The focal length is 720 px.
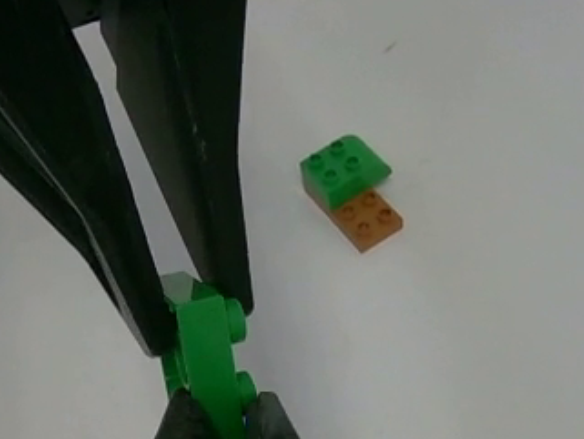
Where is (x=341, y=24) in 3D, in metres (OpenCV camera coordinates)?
(0.036, -0.145, 0.564)

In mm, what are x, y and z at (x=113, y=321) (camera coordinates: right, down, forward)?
(-110, 63, 432)

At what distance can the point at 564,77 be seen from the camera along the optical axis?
50.1 cm

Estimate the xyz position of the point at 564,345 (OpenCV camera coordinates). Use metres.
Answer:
(0.145, 0.068, 0.387)

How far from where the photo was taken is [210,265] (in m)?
0.15

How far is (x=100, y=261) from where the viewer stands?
0.467 ft

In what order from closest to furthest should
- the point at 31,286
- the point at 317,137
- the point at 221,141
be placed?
the point at 221,141
the point at 31,286
the point at 317,137

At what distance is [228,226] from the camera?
144 mm

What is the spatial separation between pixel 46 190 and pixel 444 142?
0.37 m

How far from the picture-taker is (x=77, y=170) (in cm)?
12.1

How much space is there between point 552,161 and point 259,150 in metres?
0.19

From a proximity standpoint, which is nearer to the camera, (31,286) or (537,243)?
(537,243)

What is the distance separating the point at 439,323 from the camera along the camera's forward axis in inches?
15.93

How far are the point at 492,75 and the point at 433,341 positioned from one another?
0.680 feet

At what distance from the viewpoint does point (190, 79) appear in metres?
0.12

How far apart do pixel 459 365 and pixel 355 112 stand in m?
0.20

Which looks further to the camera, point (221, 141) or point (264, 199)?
point (264, 199)

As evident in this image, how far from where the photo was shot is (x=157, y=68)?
134mm

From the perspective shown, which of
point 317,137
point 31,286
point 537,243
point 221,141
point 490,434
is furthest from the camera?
point 317,137

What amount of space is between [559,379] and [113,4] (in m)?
0.32

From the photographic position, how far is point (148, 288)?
0.460ft

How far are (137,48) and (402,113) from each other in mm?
377

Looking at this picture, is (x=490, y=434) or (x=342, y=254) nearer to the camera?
(x=490, y=434)
